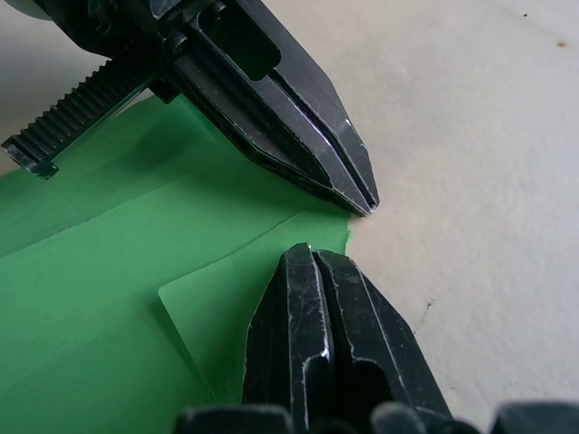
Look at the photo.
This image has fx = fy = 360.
1. Which is closer to where the photo was taken from, pixel (263, 170) or pixel (294, 278)?
pixel (294, 278)
2. If I'm looking through this camera, how far away is pixel (252, 360) (cm)? Leave out the unit.
6
3. How far is it from pixel (294, 278) over to pixel (252, 360) (cm)? Leave out the unit.
2
4. quick check: pixel (238, 72) or pixel (104, 177) closer to cam?
pixel (238, 72)
5. Between pixel (104, 177) and pixel (334, 41), what's the distance (cm)? Leave out the unit.
11
